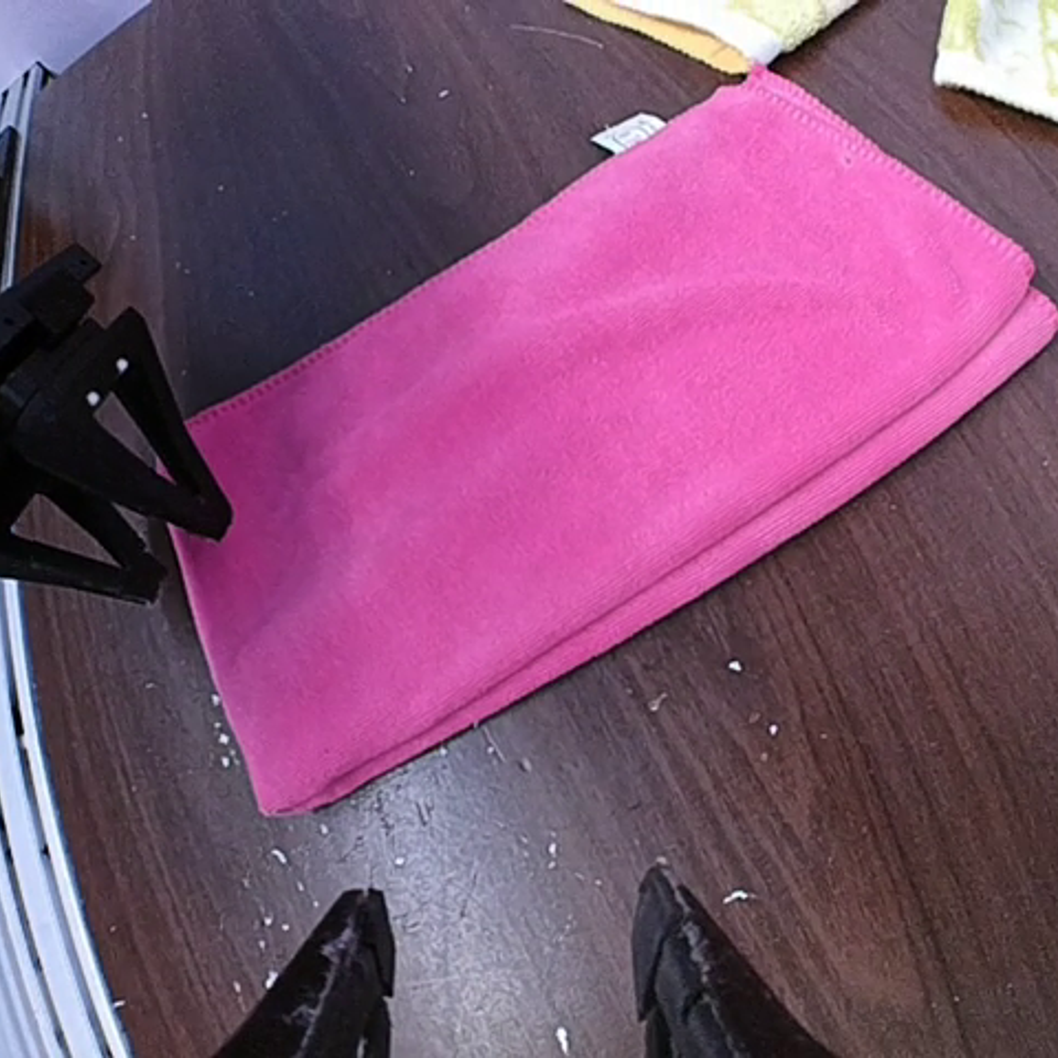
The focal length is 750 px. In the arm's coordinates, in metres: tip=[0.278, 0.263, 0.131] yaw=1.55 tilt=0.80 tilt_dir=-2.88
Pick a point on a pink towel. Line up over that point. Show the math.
Pink towel: at (646, 386)
Spot straight below the gripper: (630, 849)
Error right in the image ≈ 0.014 m
Error up in the image ≈ 0.141 m
Image right, in the arm's axes = (cos(yaw), sin(yaw)) = (cos(1.55), sin(1.55)) = (0.021, 1.000)
Image up, in the arm's axes = (-sin(yaw), cos(yaw)) = (-1.000, 0.021)
Move = error right × image right + error up × image up = 0.014 × (0.021, 1.000) + 0.141 × (-1.000, 0.021) = (-0.141, 0.017) m
Target = tip + move = (0.278, 0.263) + (-0.141, 0.017) = (0.137, 0.280) m
Distance to move = √((-0.141)² + 0.017²) = 0.142 m
Lined up before the move (within 0.02 m)? 0.142 ≥ 0.02, so no
